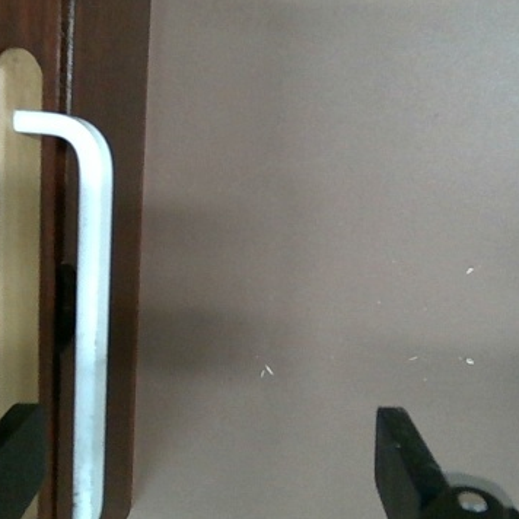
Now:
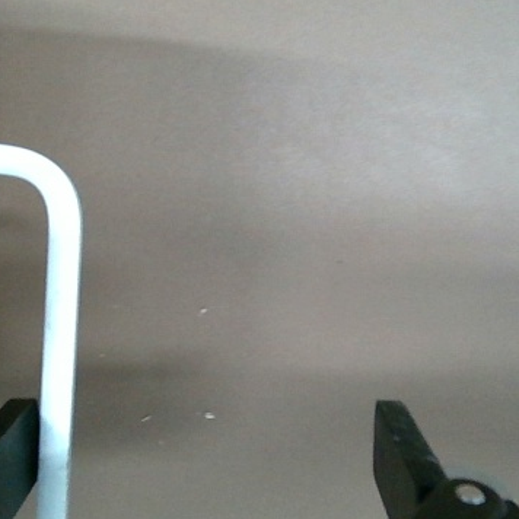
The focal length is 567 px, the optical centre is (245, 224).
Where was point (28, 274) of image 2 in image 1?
[317, 226]
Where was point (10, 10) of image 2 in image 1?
[310, 1]
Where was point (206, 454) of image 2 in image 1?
[461, 387]
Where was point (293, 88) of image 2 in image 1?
out of view
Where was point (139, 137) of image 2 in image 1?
[417, 110]
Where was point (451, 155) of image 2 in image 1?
out of view
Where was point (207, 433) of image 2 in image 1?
[463, 370]
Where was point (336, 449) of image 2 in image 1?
out of view
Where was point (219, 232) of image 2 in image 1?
[486, 195]
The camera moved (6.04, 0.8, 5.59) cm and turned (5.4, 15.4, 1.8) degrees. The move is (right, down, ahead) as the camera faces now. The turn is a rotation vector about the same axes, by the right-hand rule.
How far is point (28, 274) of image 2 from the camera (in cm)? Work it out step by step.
In image 1: (317, 226)
Lens distortion: small
With the camera's turn undone = (317, 226) rotated by (-5.4, -15.4, -1.8) degrees = (164, 280)
Parallax in x = 164 - 28 = 136 px
Pixels from centre = 164 - 245 = -81 px
Depth = (focal length * move right - pixels from centre * move ahead) / parallax = (567 * 6.04 - (-81) * 5.59) / 136 = (3424.68 - (-452.79)) / 136 = 3877.47 / 136 = 28.5 cm
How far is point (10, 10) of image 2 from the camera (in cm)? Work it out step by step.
In image 1: (310, 1)
Lens distortion: small
With the camera's turn undone = (310, 1) rotated by (-5.4, -15.4, -1.8) degrees = (151, 60)
Parallax in x = 151 - 10 = 141 px
Pixels from centre = 151 - 245 = -94 px
Depth = (focal length * move right - pixels from centre * move ahead) / parallax = (567 * 6.04 - (-94) * 5.59) / 141 = (3424.68 - (-525.46)) / 141 = 3950.14 / 141 = 28.0 cm
